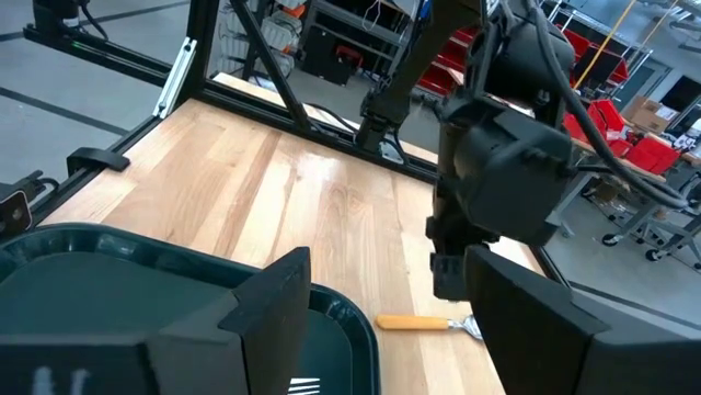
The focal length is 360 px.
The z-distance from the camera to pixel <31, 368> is 0.04 m.
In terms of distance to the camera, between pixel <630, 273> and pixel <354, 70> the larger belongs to pixel <354, 70>.
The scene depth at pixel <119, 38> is 2.64 m.
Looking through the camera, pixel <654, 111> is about 3.10 m away.
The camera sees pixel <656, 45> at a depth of 4.70 m.
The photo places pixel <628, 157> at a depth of 2.61 m.
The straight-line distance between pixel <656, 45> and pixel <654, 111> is 2.49 m.
